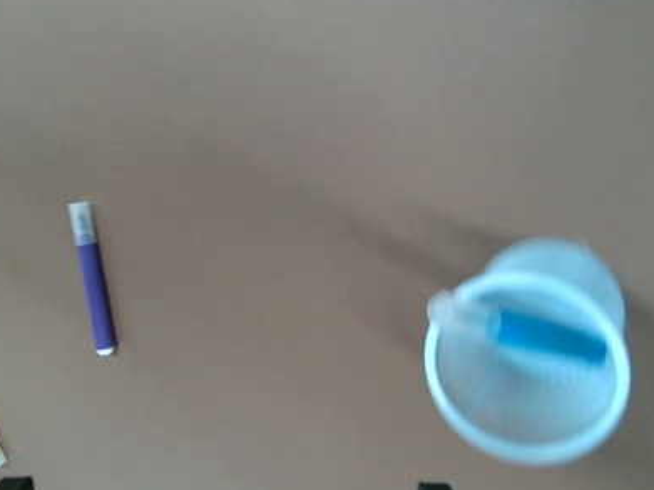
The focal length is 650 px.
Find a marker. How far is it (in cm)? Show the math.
Location: (82, 226)
Endpoints: (78, 203), (108, 354)
Size in pixels = √((108 − 78)² + (354 − 203)²) = 154 px
Actual size ≈ 13.0 cm
Distance from the camera = focal length × actual size / size in pixels = 650 × 13.0 / 154 = 54.9 cm
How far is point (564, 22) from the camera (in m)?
0.340
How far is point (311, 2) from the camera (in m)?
0.407
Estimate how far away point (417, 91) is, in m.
0.386
